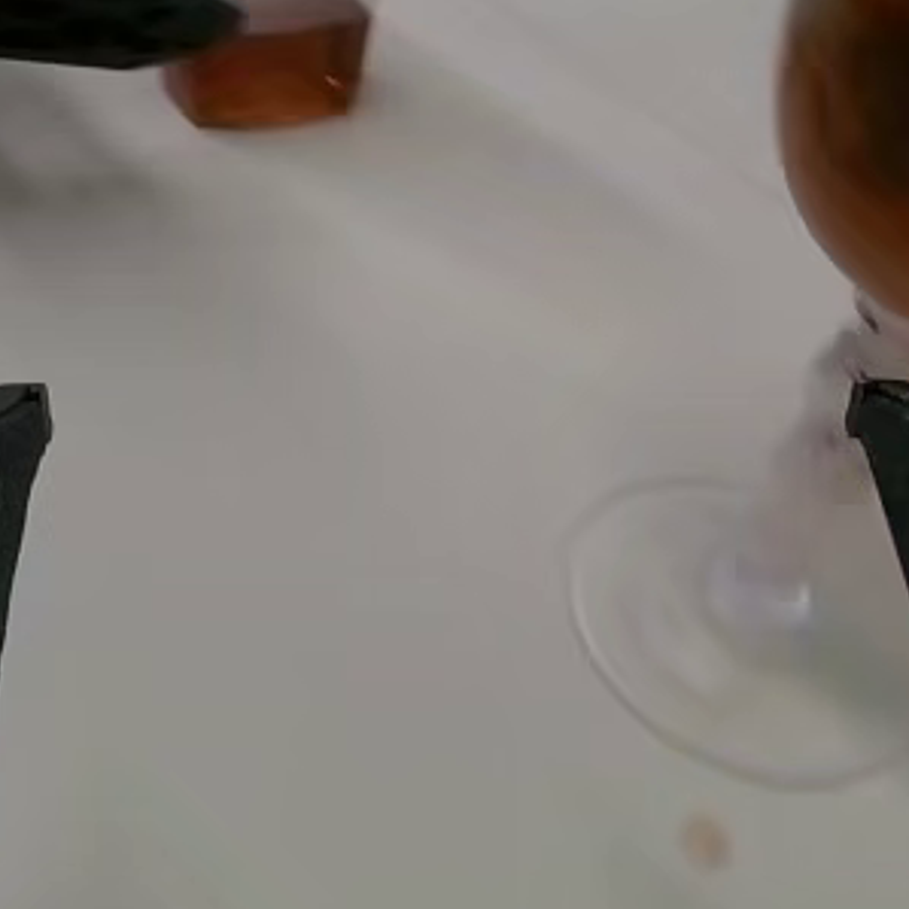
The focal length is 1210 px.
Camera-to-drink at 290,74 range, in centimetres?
33.3
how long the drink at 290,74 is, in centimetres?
5.5
